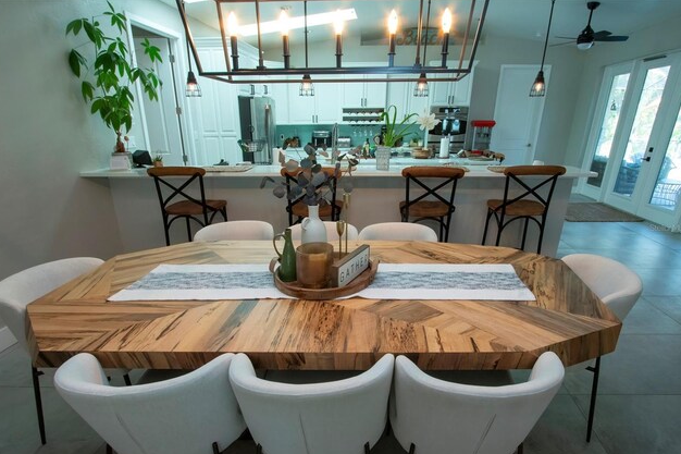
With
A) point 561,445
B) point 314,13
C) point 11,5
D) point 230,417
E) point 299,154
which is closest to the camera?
point 230,417

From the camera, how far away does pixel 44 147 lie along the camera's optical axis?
2.38m

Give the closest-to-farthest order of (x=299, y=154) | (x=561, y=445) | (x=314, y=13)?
(x=561, y=445), (x=314, y=13), (x=299, y=154)

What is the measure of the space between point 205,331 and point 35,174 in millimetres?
2206

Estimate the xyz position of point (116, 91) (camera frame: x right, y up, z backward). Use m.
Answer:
(-1.87, 1.13, -2.78)

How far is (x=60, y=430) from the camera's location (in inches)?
61.4

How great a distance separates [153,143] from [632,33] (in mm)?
7081

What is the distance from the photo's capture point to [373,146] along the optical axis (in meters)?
6.14

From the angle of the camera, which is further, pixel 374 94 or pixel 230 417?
pixel 374 94

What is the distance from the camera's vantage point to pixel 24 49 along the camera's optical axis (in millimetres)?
2202

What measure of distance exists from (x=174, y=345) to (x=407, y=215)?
6.85 ft

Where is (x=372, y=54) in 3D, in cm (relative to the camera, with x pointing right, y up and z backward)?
(58, 314, -608)

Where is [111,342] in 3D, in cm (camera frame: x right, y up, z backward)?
(-71, -36, -103)

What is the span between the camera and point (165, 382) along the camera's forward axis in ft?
2.70

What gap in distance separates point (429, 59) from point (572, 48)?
2.46 metres

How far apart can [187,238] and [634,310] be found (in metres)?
3.80

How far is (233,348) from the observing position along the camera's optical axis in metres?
1.00

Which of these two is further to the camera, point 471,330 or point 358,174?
point 358,174

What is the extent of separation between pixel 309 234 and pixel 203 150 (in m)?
4.36

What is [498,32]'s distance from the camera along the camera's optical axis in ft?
18.1

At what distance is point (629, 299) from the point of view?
126 centimetres

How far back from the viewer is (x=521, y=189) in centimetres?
300

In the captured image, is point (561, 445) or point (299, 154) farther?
point (299, 154)
